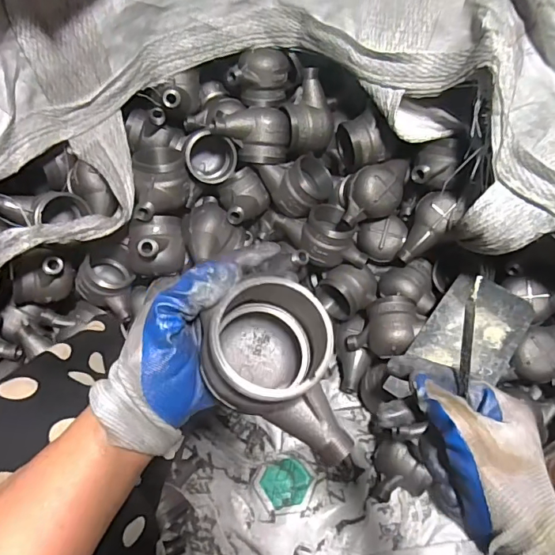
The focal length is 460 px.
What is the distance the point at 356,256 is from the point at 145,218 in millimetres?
322

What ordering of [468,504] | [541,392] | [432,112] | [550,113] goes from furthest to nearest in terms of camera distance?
[541,392] > [432,112] > [550,113] > [468,504]

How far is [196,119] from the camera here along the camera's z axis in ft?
2.466

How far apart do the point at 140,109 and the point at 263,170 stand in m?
0.242

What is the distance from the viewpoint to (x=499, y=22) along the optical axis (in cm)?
54.3

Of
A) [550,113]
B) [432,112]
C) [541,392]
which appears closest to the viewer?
[550,113]

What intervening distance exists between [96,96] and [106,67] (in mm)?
42

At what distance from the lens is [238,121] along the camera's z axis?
677mm

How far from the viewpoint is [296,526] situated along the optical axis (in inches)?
27.33

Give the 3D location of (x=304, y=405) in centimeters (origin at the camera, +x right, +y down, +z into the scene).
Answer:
(1.8, 8.4, 30.7)

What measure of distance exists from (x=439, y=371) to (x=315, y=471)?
1.511 ft

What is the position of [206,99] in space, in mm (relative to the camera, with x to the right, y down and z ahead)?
(-122, -309, 804)

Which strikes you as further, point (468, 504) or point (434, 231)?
point (434, 231)

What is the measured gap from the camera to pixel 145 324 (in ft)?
1.002

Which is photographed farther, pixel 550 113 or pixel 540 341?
pixel 540 341

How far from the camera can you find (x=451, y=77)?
1.917ft

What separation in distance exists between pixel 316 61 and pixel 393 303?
16.00 inches

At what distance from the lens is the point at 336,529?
69.5 centimetres

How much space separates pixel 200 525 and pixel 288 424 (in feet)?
1.672

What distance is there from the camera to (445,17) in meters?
0.604

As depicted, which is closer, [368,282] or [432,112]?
[432,112]

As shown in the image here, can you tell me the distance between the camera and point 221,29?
0.703m

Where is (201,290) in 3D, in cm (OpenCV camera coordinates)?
(-5.1, 0.9, 31.0)
